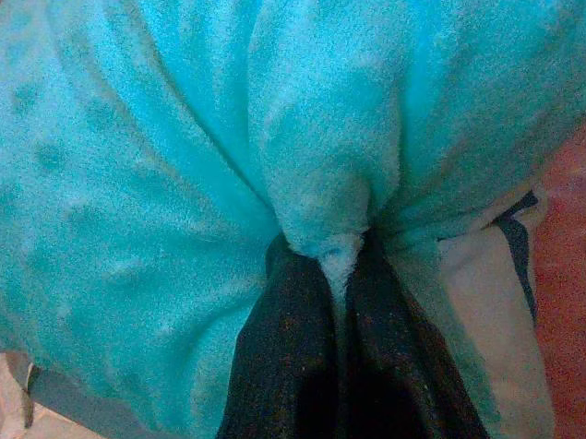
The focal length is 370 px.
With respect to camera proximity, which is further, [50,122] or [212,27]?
[50,122]

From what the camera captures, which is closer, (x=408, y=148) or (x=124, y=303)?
(x=408, y=148)

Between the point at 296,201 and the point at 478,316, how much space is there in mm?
63

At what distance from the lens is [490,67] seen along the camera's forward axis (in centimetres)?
6.6

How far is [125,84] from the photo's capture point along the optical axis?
9.2 cm

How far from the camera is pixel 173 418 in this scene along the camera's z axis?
0.10 m

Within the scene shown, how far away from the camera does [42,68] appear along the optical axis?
10.4 centimetres

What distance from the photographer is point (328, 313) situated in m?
0.07

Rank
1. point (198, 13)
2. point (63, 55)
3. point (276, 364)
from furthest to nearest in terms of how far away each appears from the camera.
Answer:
1. point (63, 55)
2. point (198, 13)
3. point (276, 364)

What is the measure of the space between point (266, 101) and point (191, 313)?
0.06 m

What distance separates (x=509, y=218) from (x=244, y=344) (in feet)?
0.31

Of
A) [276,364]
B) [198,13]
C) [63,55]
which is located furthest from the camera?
[63,55]

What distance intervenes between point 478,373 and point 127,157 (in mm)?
106

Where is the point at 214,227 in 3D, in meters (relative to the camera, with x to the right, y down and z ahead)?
(-0.020, 0.002, 0.096)

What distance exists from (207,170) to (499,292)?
8.5 cm

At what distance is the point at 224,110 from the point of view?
0.09 m

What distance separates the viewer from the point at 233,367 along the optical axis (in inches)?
2.52

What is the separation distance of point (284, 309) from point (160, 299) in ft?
0.15

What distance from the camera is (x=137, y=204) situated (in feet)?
0.32

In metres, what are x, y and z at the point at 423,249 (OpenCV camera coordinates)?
(0.036, 0.008, 0.104)

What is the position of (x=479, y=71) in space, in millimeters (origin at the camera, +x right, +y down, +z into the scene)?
(33, -26, 66)

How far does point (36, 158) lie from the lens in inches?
4.01

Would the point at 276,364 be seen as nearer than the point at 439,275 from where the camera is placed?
Yes
